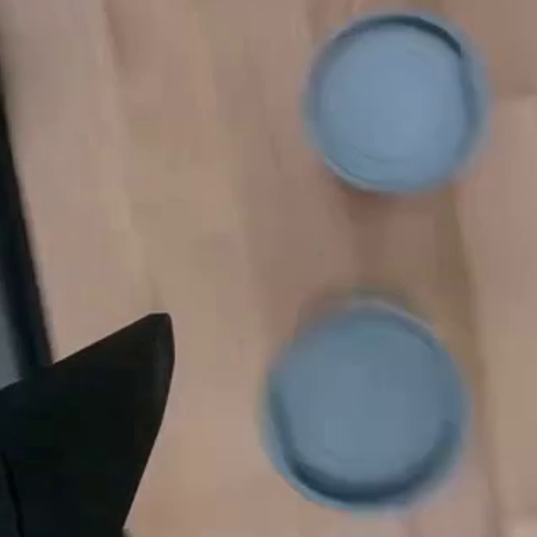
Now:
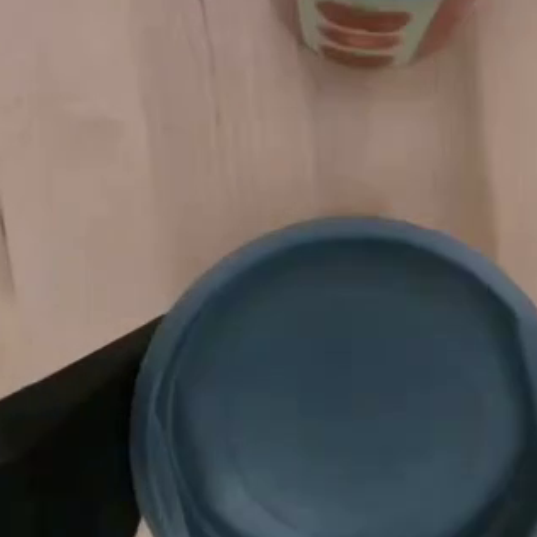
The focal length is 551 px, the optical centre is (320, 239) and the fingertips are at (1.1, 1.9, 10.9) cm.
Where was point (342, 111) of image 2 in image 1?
[368, 227]
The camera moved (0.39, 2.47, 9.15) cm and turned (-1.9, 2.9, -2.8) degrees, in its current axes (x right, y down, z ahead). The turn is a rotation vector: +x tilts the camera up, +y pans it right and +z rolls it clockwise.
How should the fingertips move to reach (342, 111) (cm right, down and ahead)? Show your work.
Match in image 1: (368, 227)
Lens distortion: small
Corrected for the turn = (368, 227) rotated by (1.9, -2.9, 2.8) degrees = (341, 210)
Shift in y = 210 - 111 = 99 px
Pixels from centre = 210 - 239 = -29 px
Depth = (focal length * move down - pixels from centre * move ahead) / shift = (551 * 2.47 - (-29) * 9.15) / 99 = (1360.97 - (-265.35)) / 99 = 1626.32 / 99 = 16.4 cm
Right of the camera = (x - centre x) * depth / focal length = (342 - 320) * 16.4 / 551 = 0.7 cm
Down from the camera = (y - centre y) * depth / focal length = (111 - 239) * 16.4 / 551 = -3.8 cm
From the fingertips = (right, down, depth) - fingertips = (0.7, -3.8, 16.4) - (1.1, 1.9, 10.9) = (-0.4, -5.7, 5.5) cm
Between the fingers? no
